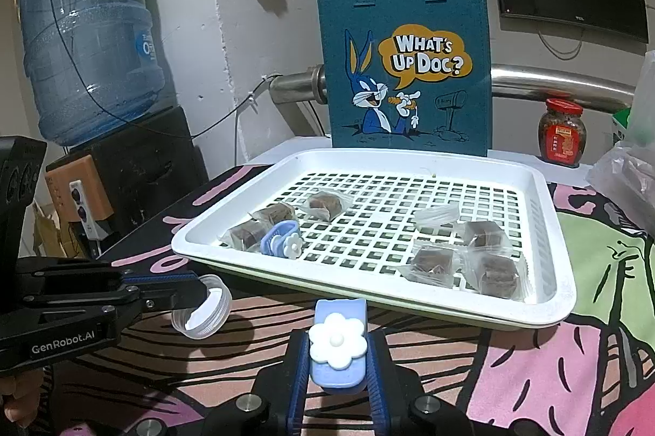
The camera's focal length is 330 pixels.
The z-distance from the camera to the white flower at [336, 338] is 11.7 centimeters.
Measured from the camera, the white grid tray at [352, 255] is 26.2 centimeters away.
Side to side, the width of the white flower at [336, 338] is about 2.0 centimeters.
Between the red-lidded jar at [561, 127] and the blue clip at [283, 241], the one that lies farther from the camera is the red-lidded jar.
